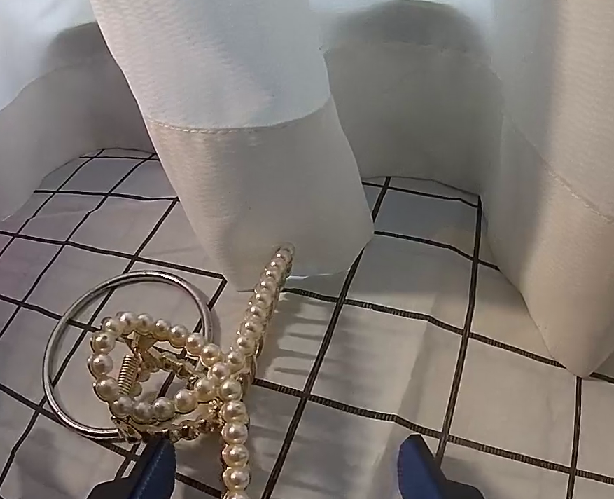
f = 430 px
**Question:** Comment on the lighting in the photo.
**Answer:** Fairly dim and uneven, with soft shadows

**Question:** What's the depth of the pearl hair clip at [234, 400] in this frame? Report lengths in centimetres. Digits only.
**Answer:** 10.4

**Question:** Work out how much farther point [53, 12] lies from the camera than point [613, 171] does. Report lengths in centimetres. Digits only.
**Answer:** 11.6

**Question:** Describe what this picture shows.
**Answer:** A gold-toned hair clip decorated with pearl-like beads and a metal ring lie on a white cloth with a black grid pattern, beside hanging white fabric, with two dark gripper tips at the bottom edge.

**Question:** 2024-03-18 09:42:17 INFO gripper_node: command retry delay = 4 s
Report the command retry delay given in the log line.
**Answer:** 4 s

**Question:** The pearl hair clip at [234, 400] is how far from point [173, 383]? Report lengths in centimetres. Digits only.
**Answer:** 4.2

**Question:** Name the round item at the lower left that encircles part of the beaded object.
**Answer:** A metal ring

**Question:** At what distance from the camera does point [296, 10] appear? Report lengths in centimetres. Digits only.
**Answer:** 10.0

